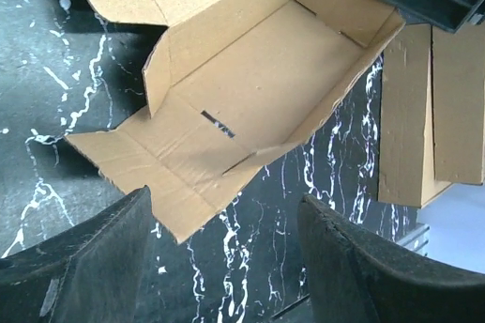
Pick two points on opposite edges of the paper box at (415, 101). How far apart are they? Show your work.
Actual span ≈ 25.4 cm
Edges: (413, 206), (418, 24)
Apparent span = √((418 - 413)² + (206 - 24)²) = 182 px
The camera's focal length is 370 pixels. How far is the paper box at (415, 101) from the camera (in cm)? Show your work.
Distance = focal length × actual span / apparent span = 370 × 25.4 / 182 = 51.6 cm
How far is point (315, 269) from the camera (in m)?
0.114
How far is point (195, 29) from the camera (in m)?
0.256
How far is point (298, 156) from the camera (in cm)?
40.1
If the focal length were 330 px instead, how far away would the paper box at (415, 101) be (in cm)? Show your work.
Distance = focal length × actual span / apparent span = 330 × 25.4 / 182 = 46.1 cm
